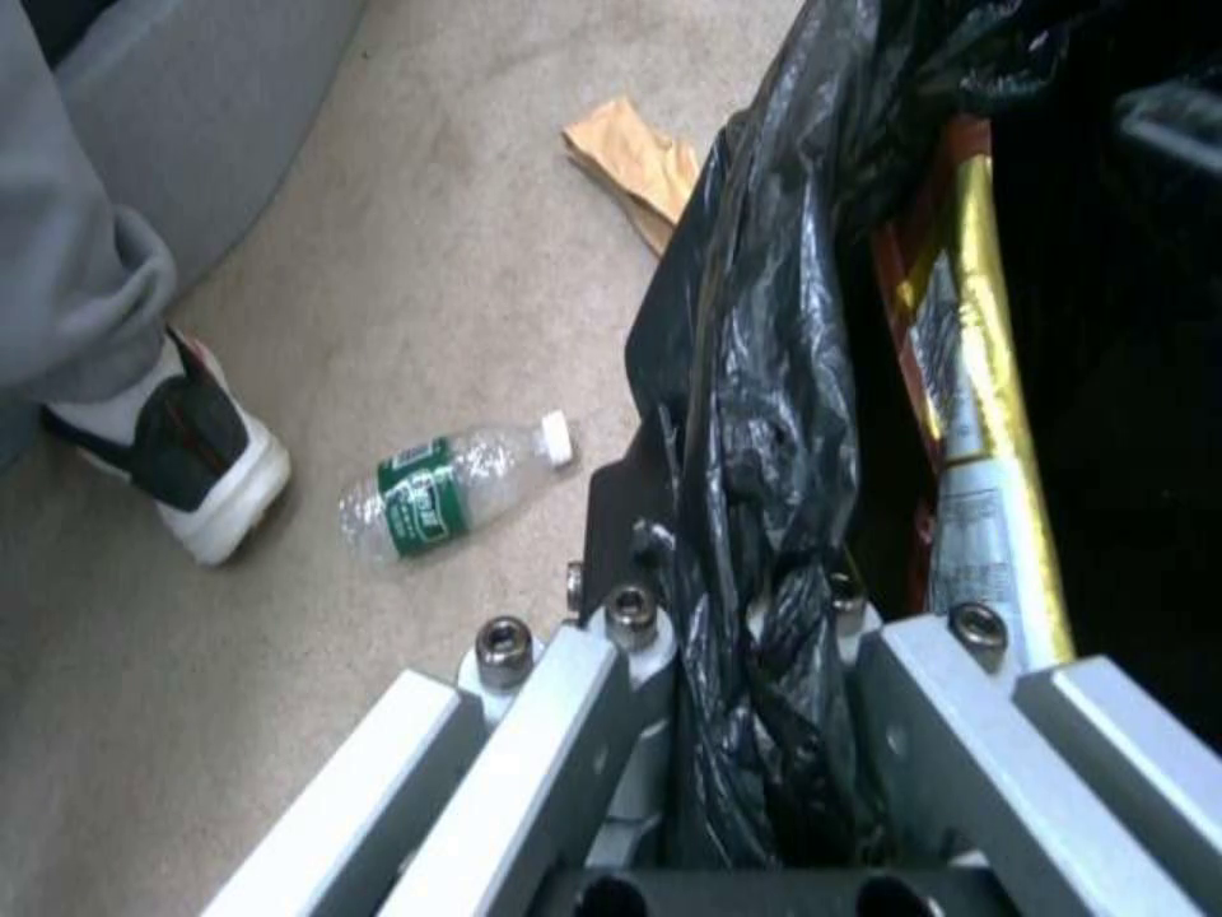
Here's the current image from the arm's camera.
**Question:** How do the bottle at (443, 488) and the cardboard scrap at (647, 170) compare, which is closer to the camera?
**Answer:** The bottle.

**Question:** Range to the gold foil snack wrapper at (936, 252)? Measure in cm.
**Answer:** 14.6 centimetres.

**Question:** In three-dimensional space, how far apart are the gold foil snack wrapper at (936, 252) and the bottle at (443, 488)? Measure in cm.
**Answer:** 37.4 centimetres.

